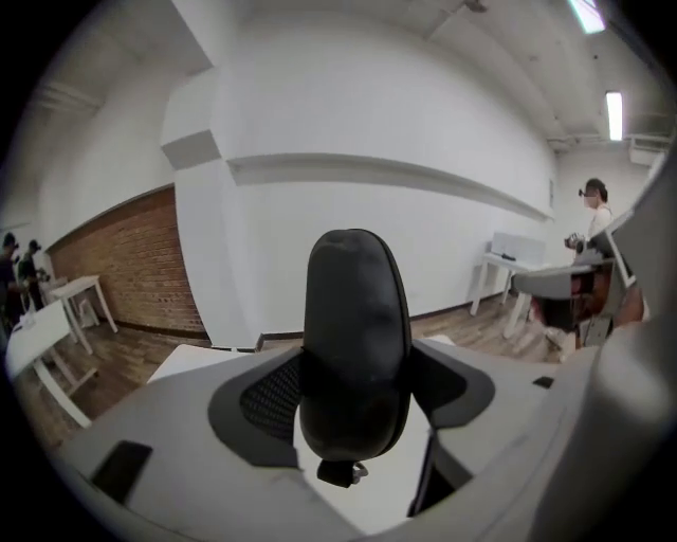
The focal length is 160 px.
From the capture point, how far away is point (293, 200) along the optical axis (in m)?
0.97

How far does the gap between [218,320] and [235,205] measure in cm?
79.5

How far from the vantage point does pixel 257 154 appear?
28.00 inches

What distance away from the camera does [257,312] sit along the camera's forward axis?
3.804 ft

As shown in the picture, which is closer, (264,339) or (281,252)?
(281,252)

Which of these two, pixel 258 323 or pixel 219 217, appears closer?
pixel 219 217

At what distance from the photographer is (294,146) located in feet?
2.42

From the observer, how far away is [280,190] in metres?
0.93

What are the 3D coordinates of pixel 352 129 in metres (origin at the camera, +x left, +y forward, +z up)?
(-0.048, 0.762, 0.825)

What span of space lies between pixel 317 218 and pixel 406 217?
677mm

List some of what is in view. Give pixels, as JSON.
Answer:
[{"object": "glasses case", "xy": [354, 328]}]

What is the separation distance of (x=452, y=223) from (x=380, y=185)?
2.552ft

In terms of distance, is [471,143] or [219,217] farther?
[471,143]

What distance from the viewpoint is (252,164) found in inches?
32.20

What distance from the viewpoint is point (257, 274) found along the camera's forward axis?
42.17 inches

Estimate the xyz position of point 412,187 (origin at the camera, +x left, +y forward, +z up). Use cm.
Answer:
(-51.7, 109.6, 62.8)

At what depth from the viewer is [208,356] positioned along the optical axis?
0.31 meters

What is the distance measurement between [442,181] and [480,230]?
2.426ft
